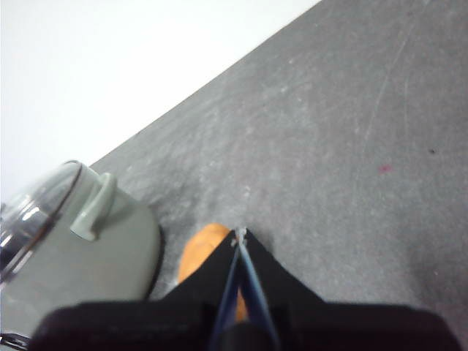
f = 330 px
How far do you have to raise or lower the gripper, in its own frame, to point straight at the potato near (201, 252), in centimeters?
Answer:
Down: 7.3 cm.
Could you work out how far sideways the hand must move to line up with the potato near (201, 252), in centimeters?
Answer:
Left: 2.9 cm.
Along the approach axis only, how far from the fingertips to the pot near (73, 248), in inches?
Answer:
~5.7 in.
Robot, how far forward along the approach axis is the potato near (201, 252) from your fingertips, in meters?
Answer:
~0.096 m.
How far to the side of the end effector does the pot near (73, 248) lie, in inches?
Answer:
Left: 6.0 in.
